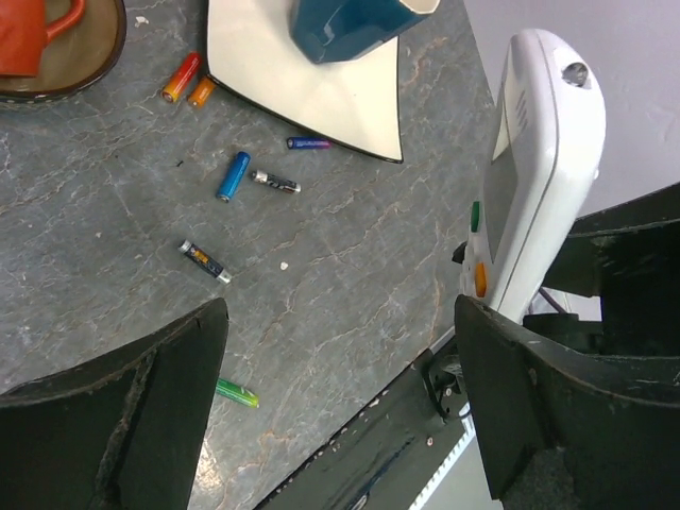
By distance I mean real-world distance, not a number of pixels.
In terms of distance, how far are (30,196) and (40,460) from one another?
22.8cm

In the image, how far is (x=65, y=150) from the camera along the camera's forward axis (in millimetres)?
248

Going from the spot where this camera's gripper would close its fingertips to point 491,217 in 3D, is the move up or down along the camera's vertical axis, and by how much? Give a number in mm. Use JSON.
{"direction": "up", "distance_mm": 31}

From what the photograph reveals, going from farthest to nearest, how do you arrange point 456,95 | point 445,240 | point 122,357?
point 456,95, point 445,240, point 122,357

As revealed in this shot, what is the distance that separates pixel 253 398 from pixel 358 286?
14.4 cm

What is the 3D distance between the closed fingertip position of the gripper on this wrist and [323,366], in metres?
0.221

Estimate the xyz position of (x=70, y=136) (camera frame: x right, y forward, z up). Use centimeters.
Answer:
(-16.8, 25.0, 7.2)

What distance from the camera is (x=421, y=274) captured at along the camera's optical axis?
0.463 m

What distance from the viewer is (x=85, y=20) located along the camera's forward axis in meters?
0.230

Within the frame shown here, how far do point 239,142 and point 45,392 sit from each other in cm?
28.4

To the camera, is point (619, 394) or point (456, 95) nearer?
point (619, 394)

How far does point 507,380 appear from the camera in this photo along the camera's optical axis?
10.3 cm

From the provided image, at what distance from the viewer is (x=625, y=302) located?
7.33 inches

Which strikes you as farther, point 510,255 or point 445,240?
point 445,240

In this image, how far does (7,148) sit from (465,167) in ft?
1.581

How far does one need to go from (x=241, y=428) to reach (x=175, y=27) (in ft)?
0.979

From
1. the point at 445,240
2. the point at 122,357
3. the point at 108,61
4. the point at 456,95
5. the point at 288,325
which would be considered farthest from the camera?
the point at 456,95

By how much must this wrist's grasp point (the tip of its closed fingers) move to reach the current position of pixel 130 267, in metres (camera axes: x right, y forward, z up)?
(-0.136, 0.115, 0.012)

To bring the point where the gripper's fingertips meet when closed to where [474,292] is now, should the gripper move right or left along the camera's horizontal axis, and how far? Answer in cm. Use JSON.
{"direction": "right", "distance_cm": 4.7}

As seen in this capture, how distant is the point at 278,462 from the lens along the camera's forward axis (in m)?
0.317

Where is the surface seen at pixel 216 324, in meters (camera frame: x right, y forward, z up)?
(-0.043, 0.136, -0.022)

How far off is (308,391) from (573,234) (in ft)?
0.811

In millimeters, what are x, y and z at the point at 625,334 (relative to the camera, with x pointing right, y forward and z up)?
(123, 183, -35)

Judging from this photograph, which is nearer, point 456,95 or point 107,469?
point 107,469

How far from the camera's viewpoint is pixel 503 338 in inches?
4.21

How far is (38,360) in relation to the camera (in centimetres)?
22.7

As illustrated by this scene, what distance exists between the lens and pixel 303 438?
1.097ft
